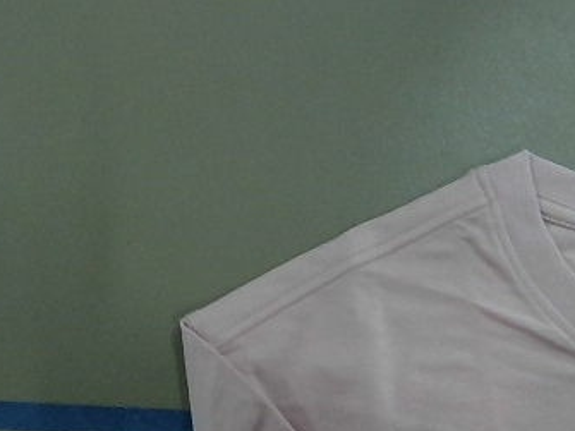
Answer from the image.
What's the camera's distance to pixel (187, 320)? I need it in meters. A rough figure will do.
0.30 meters
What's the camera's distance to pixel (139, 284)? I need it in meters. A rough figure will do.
0.30 meters
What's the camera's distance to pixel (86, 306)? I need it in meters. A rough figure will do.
0.30 meters
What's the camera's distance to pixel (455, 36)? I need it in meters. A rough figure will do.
0.35 meters
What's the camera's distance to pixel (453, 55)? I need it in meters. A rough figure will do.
0.35 meters
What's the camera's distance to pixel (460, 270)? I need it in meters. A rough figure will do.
0.32 meters
